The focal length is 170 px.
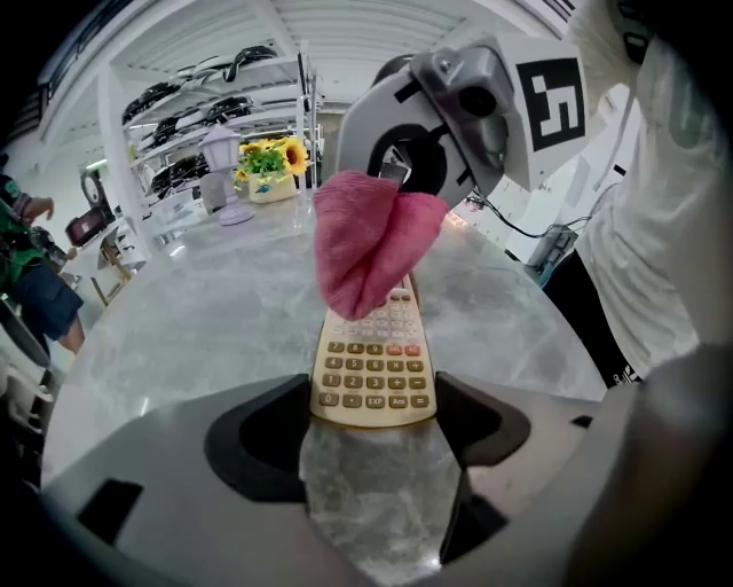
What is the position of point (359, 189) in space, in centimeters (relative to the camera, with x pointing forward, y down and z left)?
(8.3, -5.1, 0.7)

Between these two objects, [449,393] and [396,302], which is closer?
[449,393]

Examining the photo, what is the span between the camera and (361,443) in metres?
0.081

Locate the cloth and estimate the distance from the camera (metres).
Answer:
[367, 247], 0.096 metres

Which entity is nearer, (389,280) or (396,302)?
(389,280)

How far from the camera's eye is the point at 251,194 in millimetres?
349

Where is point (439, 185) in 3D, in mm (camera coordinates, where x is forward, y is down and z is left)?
(114, -76, -50)

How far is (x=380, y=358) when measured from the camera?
0.348 ft

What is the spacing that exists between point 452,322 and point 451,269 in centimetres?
9.7

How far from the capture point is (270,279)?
0.174 m

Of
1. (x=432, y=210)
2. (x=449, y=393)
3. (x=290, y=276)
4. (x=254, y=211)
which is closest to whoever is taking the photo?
(x=449, y=393)

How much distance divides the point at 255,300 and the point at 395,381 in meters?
0.144

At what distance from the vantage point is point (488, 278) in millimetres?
227

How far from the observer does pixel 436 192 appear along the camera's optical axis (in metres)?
0.117

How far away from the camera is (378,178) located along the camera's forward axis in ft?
0.295

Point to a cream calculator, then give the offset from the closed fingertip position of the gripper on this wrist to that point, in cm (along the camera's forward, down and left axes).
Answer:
[372,361], offset (-0.7, -0.7, 0.8)

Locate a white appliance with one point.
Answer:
[220, 153]

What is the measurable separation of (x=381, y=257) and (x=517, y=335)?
173 millimetres

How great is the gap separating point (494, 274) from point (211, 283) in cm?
38.3

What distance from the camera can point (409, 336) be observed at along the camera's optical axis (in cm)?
12.1
